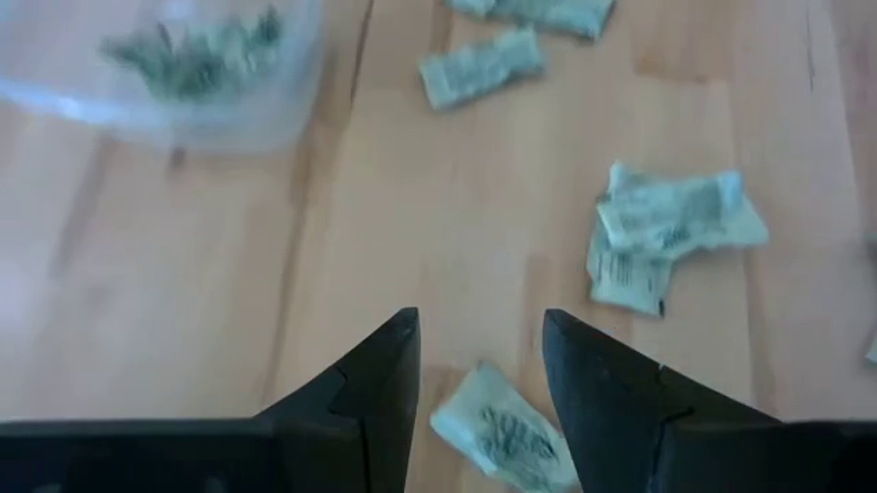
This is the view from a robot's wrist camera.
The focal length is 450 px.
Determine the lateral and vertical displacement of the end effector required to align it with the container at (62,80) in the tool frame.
It's 212 mm left and 61 mm up.
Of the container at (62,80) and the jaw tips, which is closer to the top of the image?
The container at (62,80) is closer to the top edge than the jaw tips.
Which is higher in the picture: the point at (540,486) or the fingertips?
The fingertips are higher in the picture.
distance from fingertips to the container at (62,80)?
My estimate: 268 mm.
